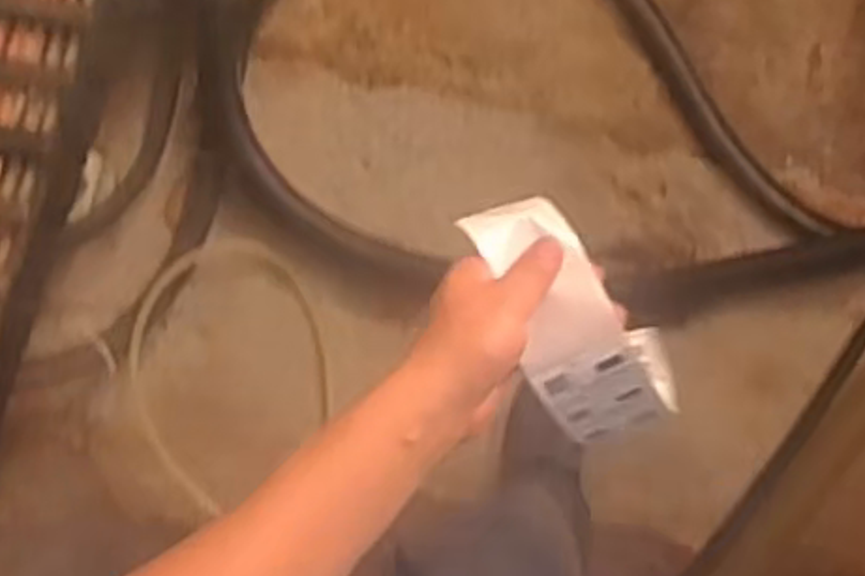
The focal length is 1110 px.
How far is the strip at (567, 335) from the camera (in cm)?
65.8
